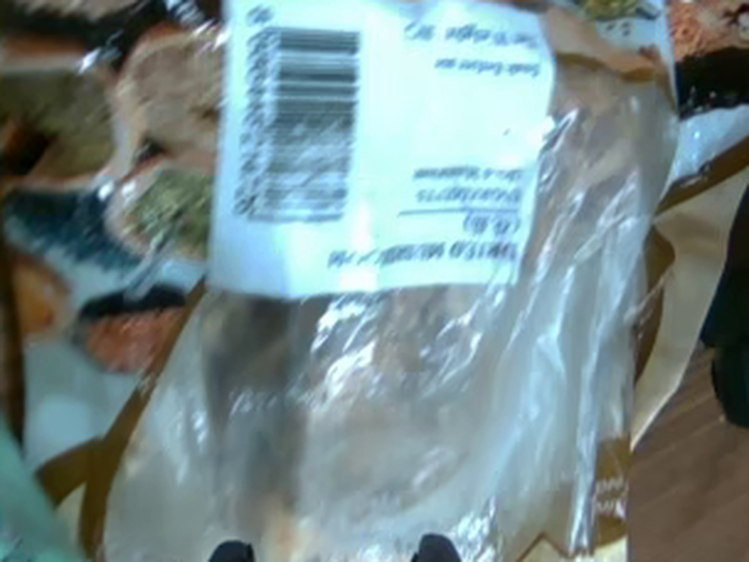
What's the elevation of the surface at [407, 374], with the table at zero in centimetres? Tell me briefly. It's 2.8 centimeters up.
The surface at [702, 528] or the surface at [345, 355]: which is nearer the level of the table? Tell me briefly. The surface at [702, 528] is lower.
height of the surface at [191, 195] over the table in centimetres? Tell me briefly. Its height is 3.2 centimeters.
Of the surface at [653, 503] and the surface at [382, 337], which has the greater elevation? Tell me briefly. It's the surface at [382, 337].
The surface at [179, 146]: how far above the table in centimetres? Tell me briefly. It's 3.3 centimeters up.
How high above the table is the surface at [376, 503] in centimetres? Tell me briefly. It's 2.4 centimeters up.
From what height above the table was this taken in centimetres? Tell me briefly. It's 12.2 centimeters up.
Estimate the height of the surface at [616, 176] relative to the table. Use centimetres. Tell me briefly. Its height is 2.9 centimeters.
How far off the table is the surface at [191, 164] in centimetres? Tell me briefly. It's 3.3 centimeters up.
